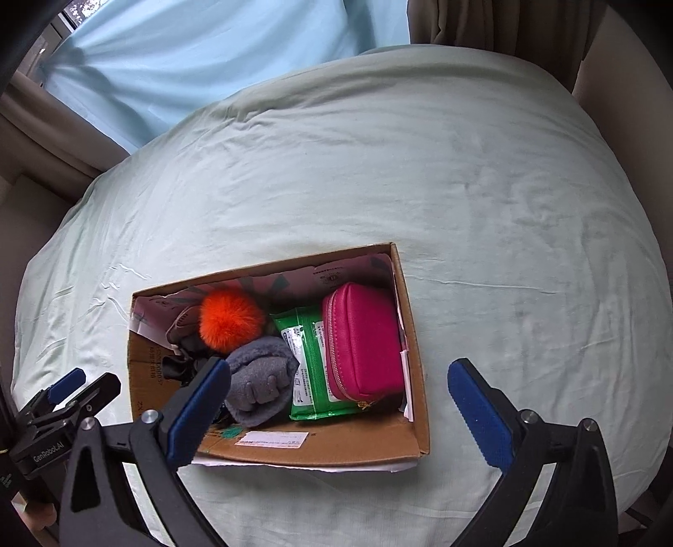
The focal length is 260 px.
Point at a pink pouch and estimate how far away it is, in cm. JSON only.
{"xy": [363, 346], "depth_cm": 20.2}
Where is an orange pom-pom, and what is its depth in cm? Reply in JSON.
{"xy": [232, 319], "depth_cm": 22.9}
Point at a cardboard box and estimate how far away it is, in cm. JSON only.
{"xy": [370, 439], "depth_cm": 18.4}
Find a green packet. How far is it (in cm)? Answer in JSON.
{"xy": [300, 325], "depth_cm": 24.2}
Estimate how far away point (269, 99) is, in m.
0.42
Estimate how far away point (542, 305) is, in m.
0.23
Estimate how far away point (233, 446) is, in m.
0.19
